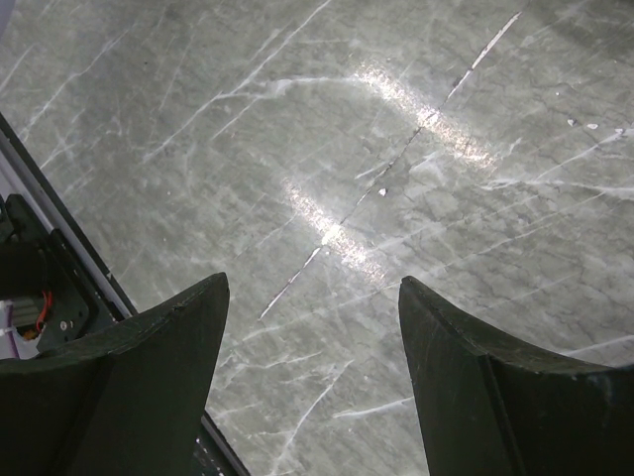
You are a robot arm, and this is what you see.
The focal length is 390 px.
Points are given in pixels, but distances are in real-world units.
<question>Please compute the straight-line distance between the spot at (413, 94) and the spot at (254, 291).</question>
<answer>About 20 cm apart.</answer>
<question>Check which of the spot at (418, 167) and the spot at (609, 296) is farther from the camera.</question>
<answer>The spot at (418, 167).</answer>
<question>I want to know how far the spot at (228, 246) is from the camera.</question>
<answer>It's roughly 34 cm from the lens.</answer>
